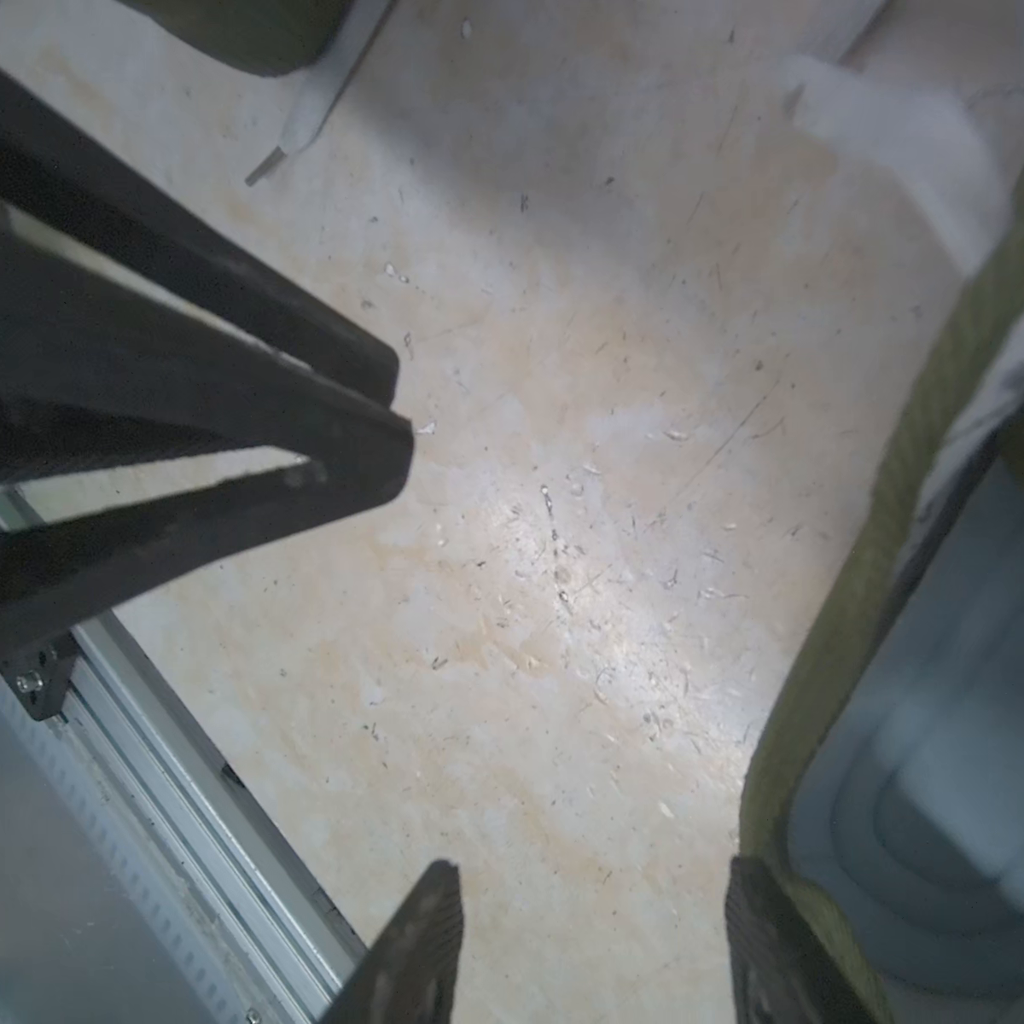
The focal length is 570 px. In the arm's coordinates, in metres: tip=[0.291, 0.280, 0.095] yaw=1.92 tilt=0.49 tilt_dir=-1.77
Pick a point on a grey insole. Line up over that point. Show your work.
Grey insole: at (1011, 753)
Going straight down, the gripper lands at: (717, 667)
Gap right in the image ~ 0.070 m
Gap up in the image ~ -0.001 m
Image right, in the arm's axes = (cos(yaw), sin(yaw)) = (cos(1.92), sin(1.92)) = (-0.342, 0.940)
Image up, in the arm's axes = (-sin(yaw), cos(yaw)) = (-0.940, -0.342)
Move = gap right * image right + gap up * image up = 0.070 * (-0.342, 0.940) + (-0.001) * (-0.940, -0.342) = (-0.023, 0.066) m
Target = tip + move = (0.291, 0.280) + (-0.023, 0.066) = (0.268, 0.346) m
Distance to move = sqrt((-0.023)**2 + 0.066**2) = 0.070 m
Lined up to begin with (within 0.02 m)? 0.070 >= 0.02, so no
